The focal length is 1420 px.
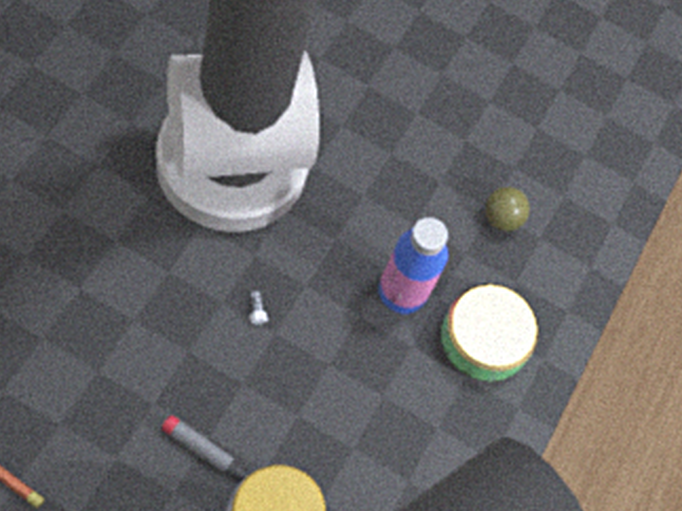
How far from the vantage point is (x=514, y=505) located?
715mm

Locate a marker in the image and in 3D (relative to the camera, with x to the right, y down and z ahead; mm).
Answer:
(203,448), at (-116, 163, 1233)

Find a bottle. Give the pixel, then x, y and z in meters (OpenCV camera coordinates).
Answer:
(414, 267), at (0.065, 0.010, 1.250)

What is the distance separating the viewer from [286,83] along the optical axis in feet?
3.856

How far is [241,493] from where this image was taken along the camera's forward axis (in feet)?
3.686

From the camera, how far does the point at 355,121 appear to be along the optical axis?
1412 mm

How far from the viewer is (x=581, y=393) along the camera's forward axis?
1.999 meters

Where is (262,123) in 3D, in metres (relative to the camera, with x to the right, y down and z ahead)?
(-0.067, -0.113, 1.221)

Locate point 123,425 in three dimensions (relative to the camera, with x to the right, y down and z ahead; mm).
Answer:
(-185, 144, 1246)

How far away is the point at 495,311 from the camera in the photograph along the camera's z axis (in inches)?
51.48

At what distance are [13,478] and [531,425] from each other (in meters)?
0.453

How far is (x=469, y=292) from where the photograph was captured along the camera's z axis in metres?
1.312

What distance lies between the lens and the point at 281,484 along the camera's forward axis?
44.54 inches
